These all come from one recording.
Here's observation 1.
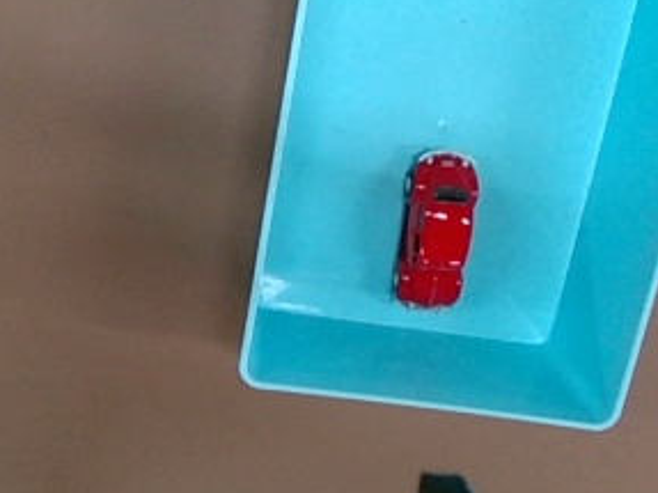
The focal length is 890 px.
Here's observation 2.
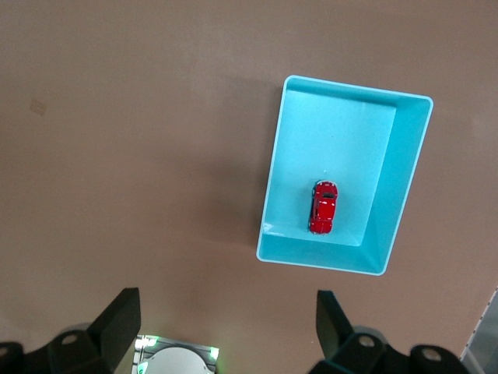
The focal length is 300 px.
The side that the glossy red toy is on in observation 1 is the right.
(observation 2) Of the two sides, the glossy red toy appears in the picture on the right.
